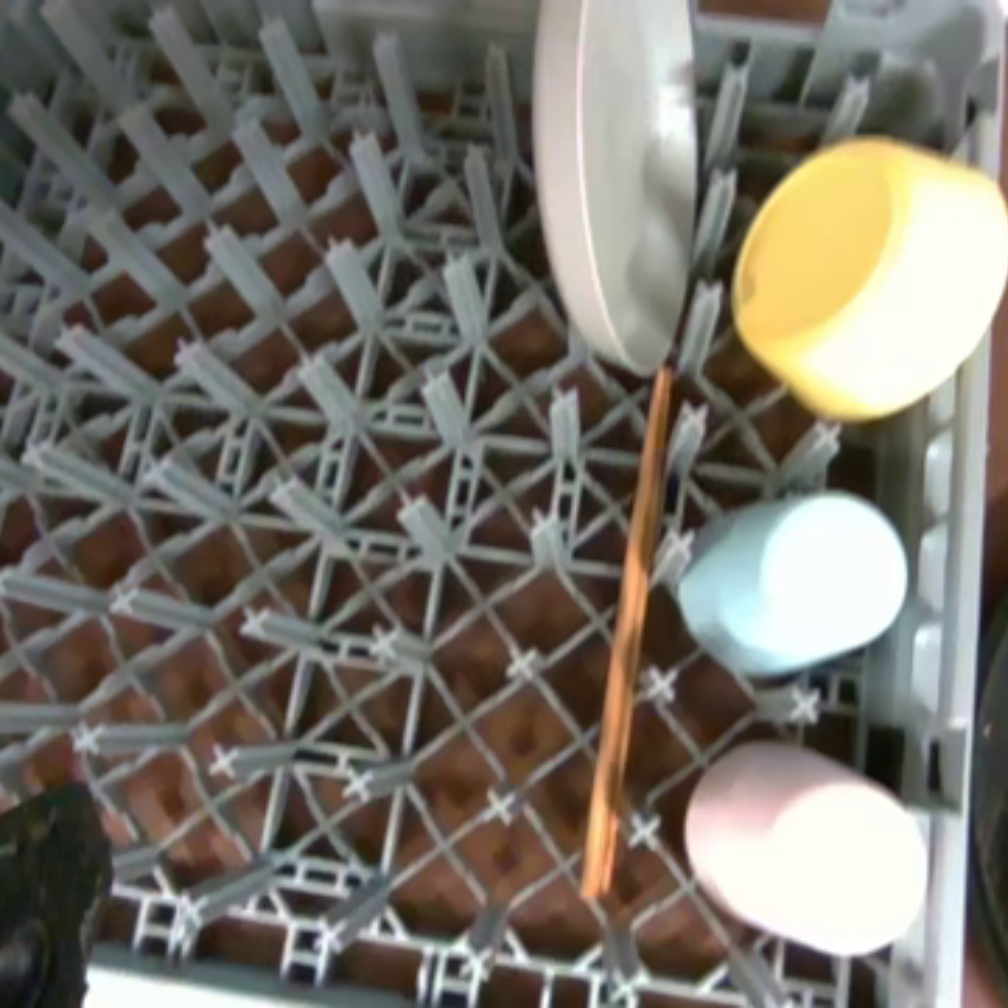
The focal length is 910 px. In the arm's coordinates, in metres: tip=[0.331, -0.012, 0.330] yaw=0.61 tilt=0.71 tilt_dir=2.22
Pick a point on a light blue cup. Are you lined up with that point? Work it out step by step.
Light blue cup: pixel (793, 581)
Where the gripper would land if lowered vertically: (577, 763)
Offset right in the picture ~ 0.079 m
Offset up in the picture ~ 0.066 m
Picture right, in the arm's axes = (cos(yaw), sin(yaw)) = (cos(0.61), sin(0.61)) = (0.820, 0.573)
Picture up, in the arm's axes = (-sin(yaw), cos(yaw)) = (-0.573, 0.820)
Move = offset right * picture right + offset up * picture up = 0.079 * (0.820, 0.573) + 0.066 * (-0.573, 0.820) = (0.027, 0.099) m
Target = tip + move = (0.331, -0.012) + (0.027, 0.099) = (0.358, 0.087) m
Distance to move = sqrt(0.027**2 + 0.099**2) = 0.103 m
Lined up (within 0.02 m)? 0.103 >= 0.02, so no
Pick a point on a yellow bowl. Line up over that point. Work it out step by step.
Yellow bowl: pixel (877, 275)
Where the gripper would land if lowered vertically: (577, 763)
Offset right in the picture ~ 0.114 m
Offset up in the picture ~ 0.181 m
Picture right, in the arm's axes = (cos(yaw), sin(yaw)) = (cos(0.61), sin(0.61)) = (0.820, 0.573)
Picture up, in the arm's axes = (-sin(yaw), cos(yaw)) = (-0.573, 0.820)
Move = offset right * picture right + offset up * picture up = 0.114 * (0.820, 0.573) + 0.181 * (-0.573, 0.820) = (-0.010, 0.214) m
Target = tip + move = (0.331, -0.012) + (-0.010, 0.214) = (0.321, 0.202) m
Distance to move = sqrt((-0.010)**2 + 0.214**2) = 0.214 m
Lined up already (within 0.02 m)? 0.214 >= 0.02, so no
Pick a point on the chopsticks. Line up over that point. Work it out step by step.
Chopsticks: pixel (628, 631)
Where the gripper would land if lowered vertically: (577, 763)
Offset right in the picture ~ 0.023 m
Offset up in the picture ~ 0.058 m
Picture right, in the arm's axes = (cos(yaw), sin(yaw)) = (cos(0.61), sin(0.61)) = (0.820, 0.573)
Picture up, in the arm's axes = (-sin(yaw), cos(yaw)) = (-0.573, 0.820)
Move = offset right * picture right + offset up * picture up = 0.023 * (0.820, 0.573) + 0.058 * (-0.573, 0.820) = (-0.014, 0.061) m
Target = tip + move = (0.331, -0.012) + (-0.014, 0.061) = (0.317, 0.049) m
Distance to move = sqrt((-0.014)**2 + 0.061**2) = 0.063 m
Lined up already (within 0.02 m)? 0.063 >= 0.02, so no
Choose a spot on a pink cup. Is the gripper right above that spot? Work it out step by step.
Pink cup: pixel (799, 849)
Where the gripper would land if lowered vertically: (577, 763)
Offset right in the picture ~ 0.078 m
Offset up in the picture ~ -0.026 m
Picture right, in the arm's axes = (cos(yaw), sin(yaw)) = (cos(0.61), sin(0.61)) = (0.820, 0.573)
Picture up, in the arm's axes = (-sin(yaw), cos(yaw)) = (-0.573, 0.820)
Move = offset right * picture right + offset up * picture up = 0.078 * (0.820, 0.573) + (-0.026) * (-0.573, 0.820) = (0.079, 0.023) m
Target = tip + move = (0.331, -0.012) + (0.079, 0.023) = (0.410, 0.011) m
Distance to move = sqrt(0.079**2 + 0.023**2) = 0.082 m
Lined up (within 0.02 m)? 0.082 >= 0.02, so no
